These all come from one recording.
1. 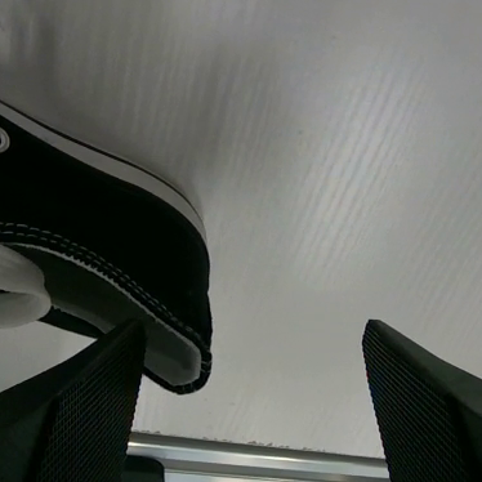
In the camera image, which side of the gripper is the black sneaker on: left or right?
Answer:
left
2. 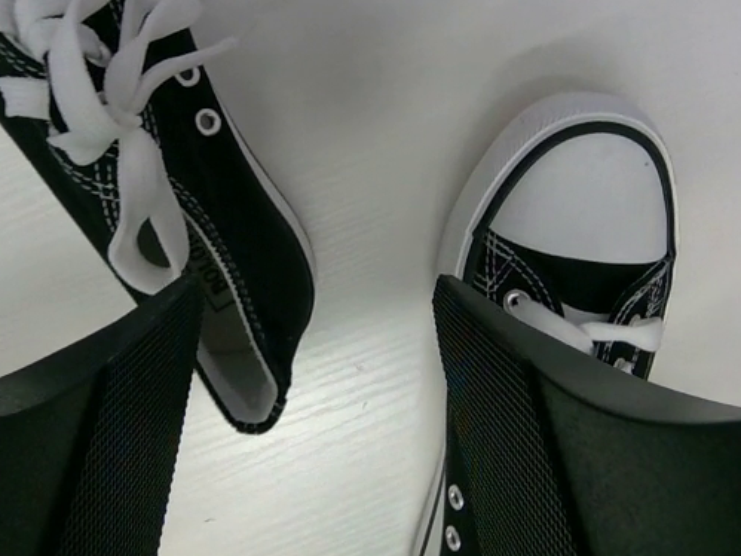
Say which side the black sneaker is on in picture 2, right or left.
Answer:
right
